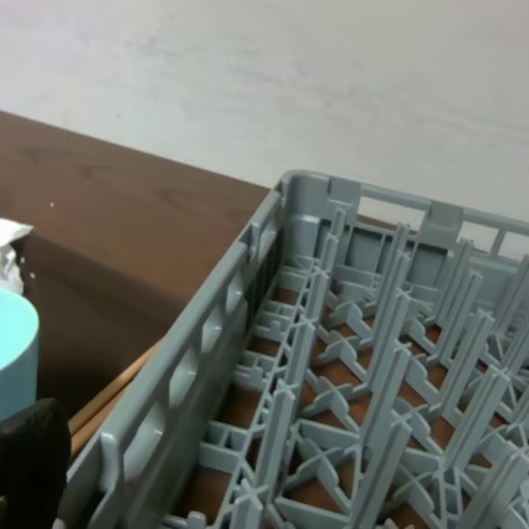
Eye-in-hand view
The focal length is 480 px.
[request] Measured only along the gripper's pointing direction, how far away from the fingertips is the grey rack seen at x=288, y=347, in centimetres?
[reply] around 22.2 centimetres
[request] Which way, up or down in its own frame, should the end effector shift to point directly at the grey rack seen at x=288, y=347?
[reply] down
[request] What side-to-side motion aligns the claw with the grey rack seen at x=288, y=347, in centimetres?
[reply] left: 1.8 centimetres
